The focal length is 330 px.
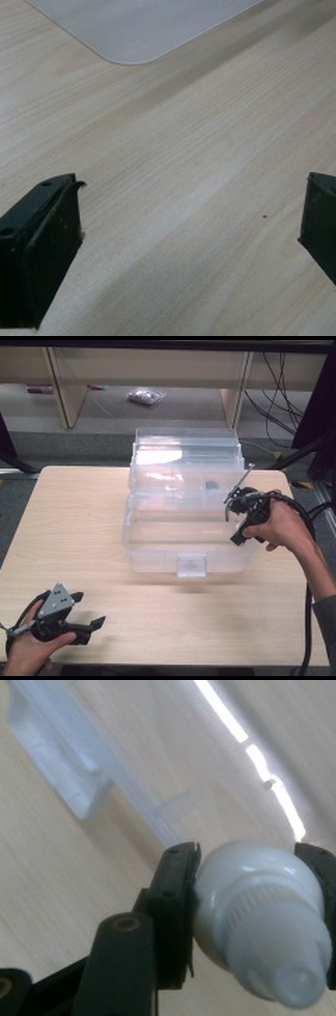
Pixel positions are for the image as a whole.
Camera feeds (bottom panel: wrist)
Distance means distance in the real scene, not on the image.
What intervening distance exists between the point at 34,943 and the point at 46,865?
2.27 inches

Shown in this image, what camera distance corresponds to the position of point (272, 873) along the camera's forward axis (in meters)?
0.08

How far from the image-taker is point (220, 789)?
0.24 metres

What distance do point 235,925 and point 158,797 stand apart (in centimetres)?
18.4

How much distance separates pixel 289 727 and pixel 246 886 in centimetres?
19.7

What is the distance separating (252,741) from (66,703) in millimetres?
137

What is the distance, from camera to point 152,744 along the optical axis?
24.0 cm

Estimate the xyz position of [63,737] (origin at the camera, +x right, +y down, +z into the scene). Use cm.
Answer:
(-4.3, -4.7, 14.6)

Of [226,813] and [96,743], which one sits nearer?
[96,743]

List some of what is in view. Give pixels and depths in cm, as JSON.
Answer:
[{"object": "white bottle", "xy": [260, 919], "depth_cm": 6.3}]

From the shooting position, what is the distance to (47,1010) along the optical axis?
64 millimetres

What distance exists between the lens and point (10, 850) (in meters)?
0.25

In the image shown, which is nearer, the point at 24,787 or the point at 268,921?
the point at 268,921

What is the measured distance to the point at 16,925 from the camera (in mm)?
256

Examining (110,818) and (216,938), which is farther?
(110,818)

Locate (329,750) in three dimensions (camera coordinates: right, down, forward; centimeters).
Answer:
(11.7, -7.1, 22.8)

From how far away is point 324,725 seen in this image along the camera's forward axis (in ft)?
0.74

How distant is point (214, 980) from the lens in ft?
0.81
